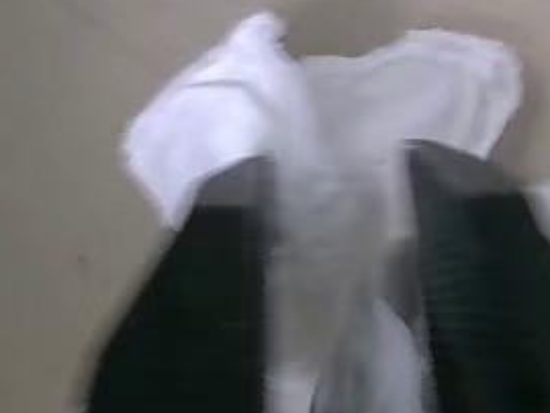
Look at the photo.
<question>Could you work out the distance between the surface at <119, 362> and the surface at <352, 185>?</question>
<answer>0.05 m</answer>
<question>Find the distance between the surface at <43, 82> and the camera.
Options: 0.13 m | 0.06 m</question>
<answer>0.13 m</answer>
<question>Estimate the distance that separates the surface at <364, 72> and the surface at <459, 191>.
Options: 0.01 m | 0.06 m | 0.02 m | 0.03 m</question>
<answer>0.03 m</answer>
<question>What is the depth value of the crumpled white tissue seen at <338, 101>?
Options: 0.01 m | 0.02 m | 0.11 m | 0.05 m</question>
<answer>0.11 m</answer>
<question>If you measured straight from the surface at <299, 180> to the surface at <432, 5> with a ruler, what would you get?
Options: 0.04 m | 0.08 m</question>
<answer>0.04 m</answer>
<question>Depth ordering question: the surface at <364, 72> in front of the surface at <119, 362> relative to the camera?
Options: Yes | No</question>
<answer>No</answer>
<question>Depth of the surface at <352, 185> from the viewer?
Options: 0.07 m | 0.10 m | 0.17 m | 0.27 m</question>
<answer>0.10 m</answer>
